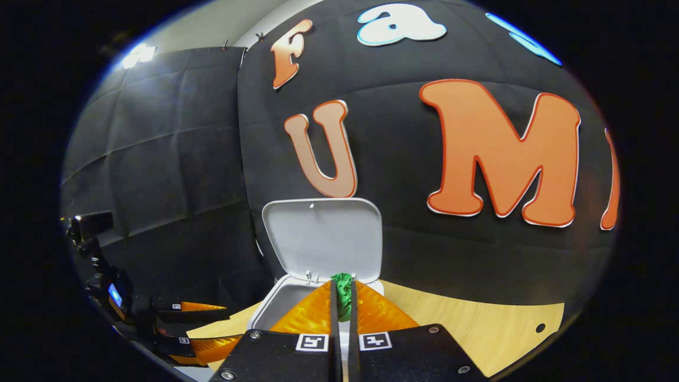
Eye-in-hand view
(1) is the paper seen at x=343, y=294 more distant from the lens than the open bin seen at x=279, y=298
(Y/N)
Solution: N.
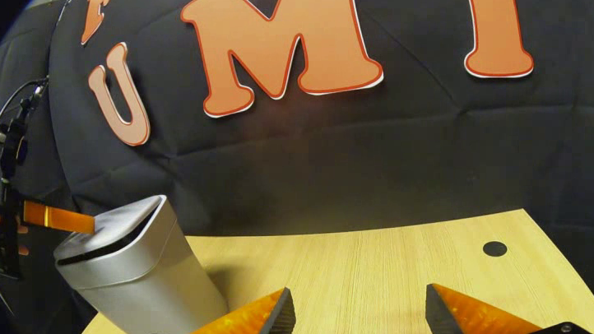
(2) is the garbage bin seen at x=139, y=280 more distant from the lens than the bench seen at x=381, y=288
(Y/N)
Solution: N.
